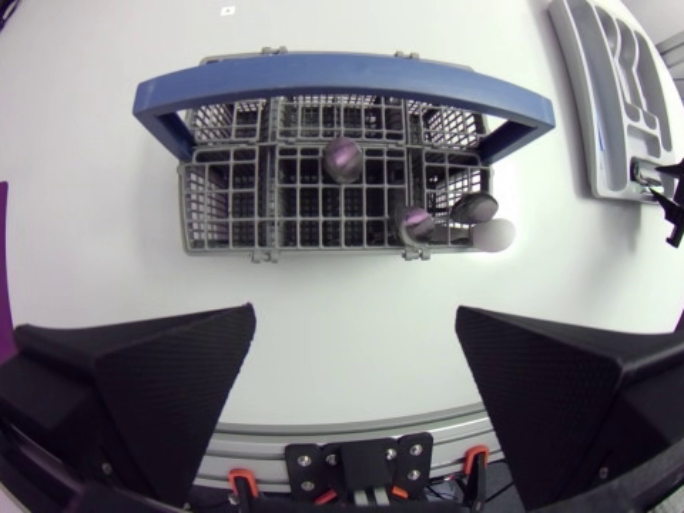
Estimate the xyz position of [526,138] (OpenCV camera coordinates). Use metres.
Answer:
(0.105, -0.066, 0.154)

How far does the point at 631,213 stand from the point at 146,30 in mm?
784

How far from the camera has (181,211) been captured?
196 millimetres

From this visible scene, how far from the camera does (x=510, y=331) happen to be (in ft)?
0.232

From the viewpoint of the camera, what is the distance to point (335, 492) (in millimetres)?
277

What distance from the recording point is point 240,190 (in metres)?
0.201

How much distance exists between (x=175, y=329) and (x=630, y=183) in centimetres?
59.4

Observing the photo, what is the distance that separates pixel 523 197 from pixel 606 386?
1.210 ft

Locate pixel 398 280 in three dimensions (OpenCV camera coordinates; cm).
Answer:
(5.9, 2.5, 33.7)

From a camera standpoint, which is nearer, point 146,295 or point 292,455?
point 292,455

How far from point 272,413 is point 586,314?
44.0 cm

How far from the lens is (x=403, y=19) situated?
1.059 feet

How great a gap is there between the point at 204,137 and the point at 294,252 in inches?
4.03

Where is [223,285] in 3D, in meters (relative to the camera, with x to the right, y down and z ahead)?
(-0.124, 0.032, 0.321)

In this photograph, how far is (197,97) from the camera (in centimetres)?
10.8

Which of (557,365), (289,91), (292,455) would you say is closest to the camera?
(557,365)

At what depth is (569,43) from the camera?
31.3 centimetres

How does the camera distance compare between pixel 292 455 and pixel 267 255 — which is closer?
pixel 267 255

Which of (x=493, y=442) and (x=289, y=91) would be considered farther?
(x=493, y=442)

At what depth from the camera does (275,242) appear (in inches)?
8.09

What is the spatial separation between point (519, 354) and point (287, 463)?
0.315 metres

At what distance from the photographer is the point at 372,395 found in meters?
0.341

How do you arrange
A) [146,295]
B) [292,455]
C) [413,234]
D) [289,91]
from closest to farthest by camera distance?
1. [289,91]
2. [413,234]
3. [292,455]
4. [146,295]
